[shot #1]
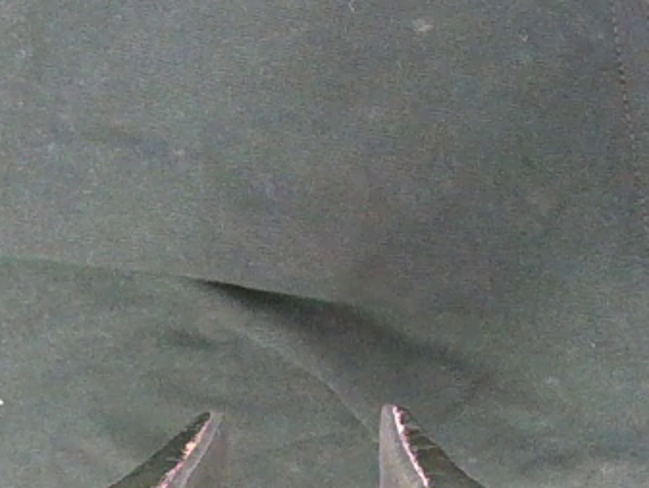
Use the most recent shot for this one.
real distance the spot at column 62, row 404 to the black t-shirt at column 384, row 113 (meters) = 0.121
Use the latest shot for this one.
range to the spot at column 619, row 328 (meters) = 0.180
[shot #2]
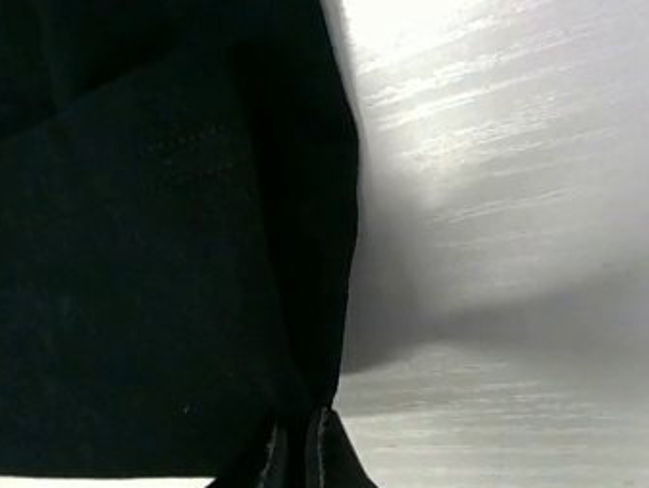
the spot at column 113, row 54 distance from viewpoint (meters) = 0.163
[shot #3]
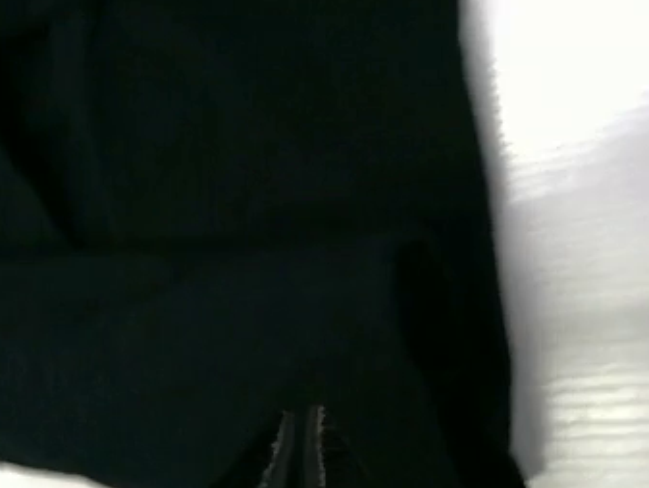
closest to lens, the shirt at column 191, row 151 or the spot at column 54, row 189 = shirt at column 191, row 151
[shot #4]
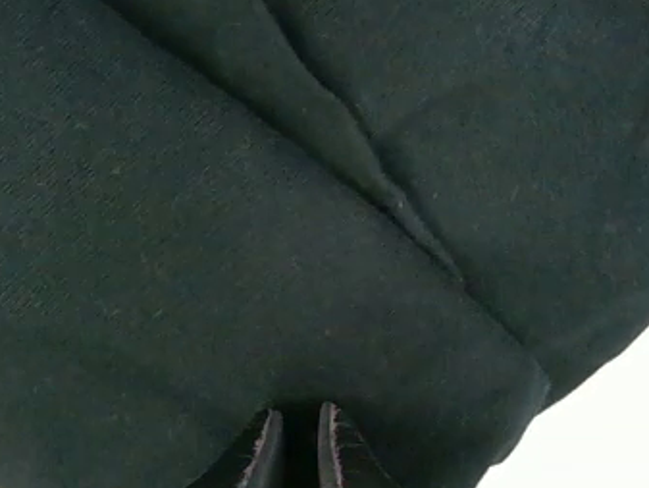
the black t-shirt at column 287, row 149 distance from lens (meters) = 0.137
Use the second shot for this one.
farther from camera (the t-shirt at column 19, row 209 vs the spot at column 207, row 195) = t-shirt at column 19, row 209
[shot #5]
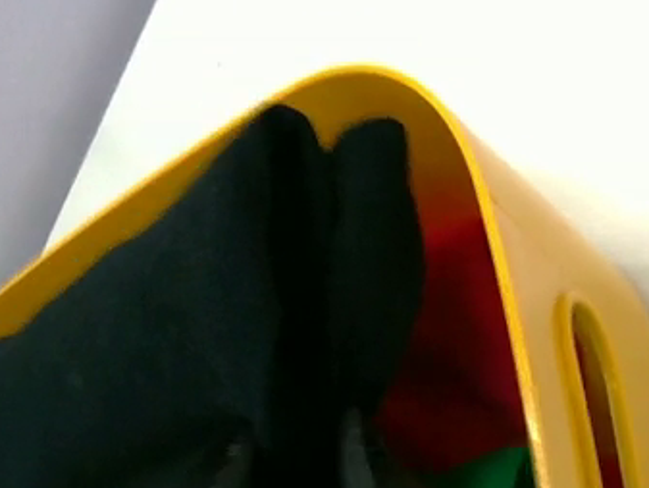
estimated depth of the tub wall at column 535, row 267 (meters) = 0.137
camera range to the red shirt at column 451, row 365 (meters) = 0.212
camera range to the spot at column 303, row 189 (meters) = 0.150
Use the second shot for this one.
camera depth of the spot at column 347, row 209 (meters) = 0.155
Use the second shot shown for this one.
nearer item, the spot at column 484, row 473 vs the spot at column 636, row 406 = spot at column 636, row 406
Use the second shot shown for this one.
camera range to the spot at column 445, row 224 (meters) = 0.149
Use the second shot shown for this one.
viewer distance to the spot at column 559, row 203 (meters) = 0.138
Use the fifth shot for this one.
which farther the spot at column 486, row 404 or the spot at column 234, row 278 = spot at column 486, row 404
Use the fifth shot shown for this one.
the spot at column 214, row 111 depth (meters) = 0.438
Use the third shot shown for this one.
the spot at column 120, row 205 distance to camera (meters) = 0.277
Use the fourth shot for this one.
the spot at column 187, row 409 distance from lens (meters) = 0.146
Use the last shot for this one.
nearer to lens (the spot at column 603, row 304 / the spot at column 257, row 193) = spot at column 257, row 193
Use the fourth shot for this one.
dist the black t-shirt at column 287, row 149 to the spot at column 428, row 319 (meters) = 0.039
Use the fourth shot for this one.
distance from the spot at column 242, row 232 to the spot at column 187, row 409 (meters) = 0.038
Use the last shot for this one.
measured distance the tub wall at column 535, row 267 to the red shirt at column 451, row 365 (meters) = 0.081
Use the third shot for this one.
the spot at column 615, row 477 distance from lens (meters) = 0.207
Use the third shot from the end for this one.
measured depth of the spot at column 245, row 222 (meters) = 0.250
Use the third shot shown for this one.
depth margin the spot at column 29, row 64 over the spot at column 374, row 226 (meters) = 0.069
